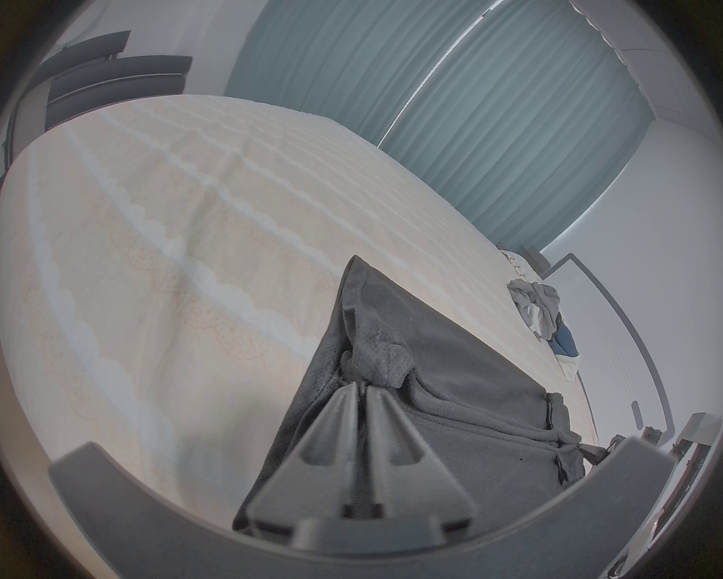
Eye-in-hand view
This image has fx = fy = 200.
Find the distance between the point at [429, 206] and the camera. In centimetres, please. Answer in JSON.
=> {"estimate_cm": 58.2}
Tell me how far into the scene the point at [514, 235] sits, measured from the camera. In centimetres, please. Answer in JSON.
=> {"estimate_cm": 148.8}
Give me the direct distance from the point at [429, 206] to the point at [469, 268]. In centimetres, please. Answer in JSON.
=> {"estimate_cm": 28.4}
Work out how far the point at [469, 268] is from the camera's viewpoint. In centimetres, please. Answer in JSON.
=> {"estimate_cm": 40.5}
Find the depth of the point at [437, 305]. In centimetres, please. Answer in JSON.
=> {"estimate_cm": 22.4}
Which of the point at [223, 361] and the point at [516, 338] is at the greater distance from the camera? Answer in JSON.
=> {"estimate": "point at [516, 338]"}
